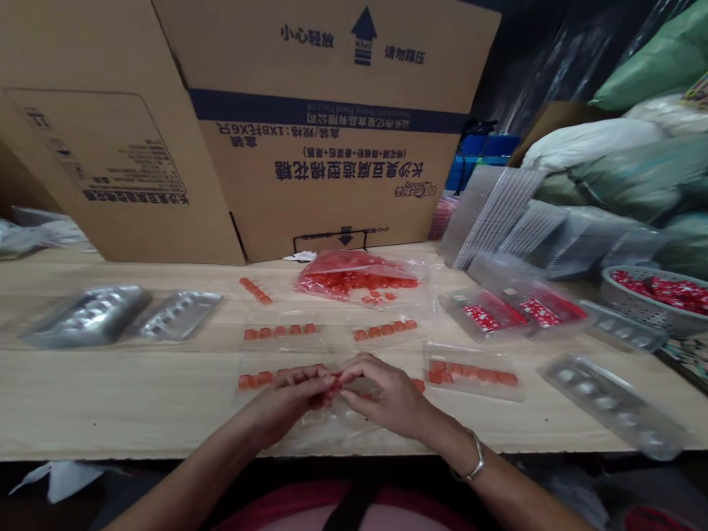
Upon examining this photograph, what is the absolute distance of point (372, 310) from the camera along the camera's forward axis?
51.7 centimetres

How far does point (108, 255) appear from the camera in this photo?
0.65m

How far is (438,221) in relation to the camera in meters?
0.87

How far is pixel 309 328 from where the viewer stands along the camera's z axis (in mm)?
456

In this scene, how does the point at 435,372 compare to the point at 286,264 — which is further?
the point at 286,264

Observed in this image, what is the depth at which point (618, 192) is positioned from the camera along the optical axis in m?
0.85

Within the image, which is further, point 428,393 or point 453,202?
point 453,202

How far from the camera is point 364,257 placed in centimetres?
65.5

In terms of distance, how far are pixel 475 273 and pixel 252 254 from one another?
66.2cm

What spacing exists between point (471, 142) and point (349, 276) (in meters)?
1.60

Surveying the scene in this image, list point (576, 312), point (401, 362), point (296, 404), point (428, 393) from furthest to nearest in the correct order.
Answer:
point (576, 312), point (401, 362), point (428, 393), point (296, 404)

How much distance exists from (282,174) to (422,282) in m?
0.50

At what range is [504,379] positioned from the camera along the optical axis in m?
0.39

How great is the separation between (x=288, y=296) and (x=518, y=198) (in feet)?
2.09

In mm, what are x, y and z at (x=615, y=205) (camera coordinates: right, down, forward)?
(951, -288, 869)

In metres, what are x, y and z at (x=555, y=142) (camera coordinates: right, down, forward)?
(0.908, -0.738, 1.079)

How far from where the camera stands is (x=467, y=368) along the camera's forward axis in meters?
0.39

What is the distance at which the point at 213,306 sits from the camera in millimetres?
505

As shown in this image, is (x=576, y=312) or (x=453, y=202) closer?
(x=576, y=312)

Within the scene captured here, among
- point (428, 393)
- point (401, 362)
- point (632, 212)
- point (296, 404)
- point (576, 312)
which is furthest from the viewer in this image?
point (632, 212)

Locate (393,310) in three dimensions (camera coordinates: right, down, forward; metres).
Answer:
(0.086, 0.132, 0.521)

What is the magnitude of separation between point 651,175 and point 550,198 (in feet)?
1.21

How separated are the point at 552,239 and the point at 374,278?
1.722ft
